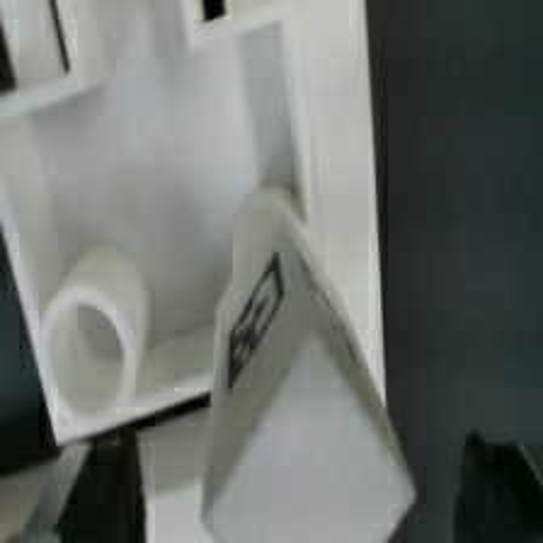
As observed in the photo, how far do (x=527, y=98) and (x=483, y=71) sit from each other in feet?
0.072

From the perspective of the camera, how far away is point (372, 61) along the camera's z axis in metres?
0.154

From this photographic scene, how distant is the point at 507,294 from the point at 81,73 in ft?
0.603

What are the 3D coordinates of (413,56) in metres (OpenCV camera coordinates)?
(0.056, -0.048, 0.155)

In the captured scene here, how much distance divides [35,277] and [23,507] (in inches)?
2.59

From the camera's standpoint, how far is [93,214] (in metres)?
0.152

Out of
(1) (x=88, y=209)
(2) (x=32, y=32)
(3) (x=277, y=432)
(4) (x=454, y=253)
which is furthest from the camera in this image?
(4) (x=454, y=253)

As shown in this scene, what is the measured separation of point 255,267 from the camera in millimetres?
118

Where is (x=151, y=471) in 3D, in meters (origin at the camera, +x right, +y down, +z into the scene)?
(-0.051, 0.048, 0.160)

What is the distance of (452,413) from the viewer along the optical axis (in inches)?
7.44

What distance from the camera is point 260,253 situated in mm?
121

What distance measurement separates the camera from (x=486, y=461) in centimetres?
7.5

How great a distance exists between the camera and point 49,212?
148 millimetres

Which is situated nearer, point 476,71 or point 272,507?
point 272,507

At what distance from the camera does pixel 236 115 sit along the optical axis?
0.493 ft

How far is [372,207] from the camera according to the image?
13.3 centimetres

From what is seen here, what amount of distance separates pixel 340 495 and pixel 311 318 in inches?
0.84

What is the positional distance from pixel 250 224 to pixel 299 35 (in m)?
0.044

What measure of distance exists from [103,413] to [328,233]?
90 millimetres

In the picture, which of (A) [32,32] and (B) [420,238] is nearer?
(A) [32,32]

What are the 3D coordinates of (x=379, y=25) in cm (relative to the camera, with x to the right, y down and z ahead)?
(4.1, -5.4, 15.1)

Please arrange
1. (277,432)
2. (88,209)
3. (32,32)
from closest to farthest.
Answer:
1. (277,432)
2. (32,32)
3. (88,209)

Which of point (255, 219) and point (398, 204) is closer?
point (255, 219)
